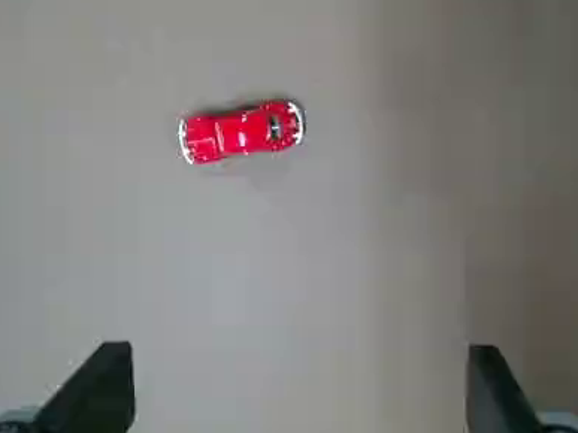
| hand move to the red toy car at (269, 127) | 0.058 m left; 0.038 m up; 0.384 m forward |
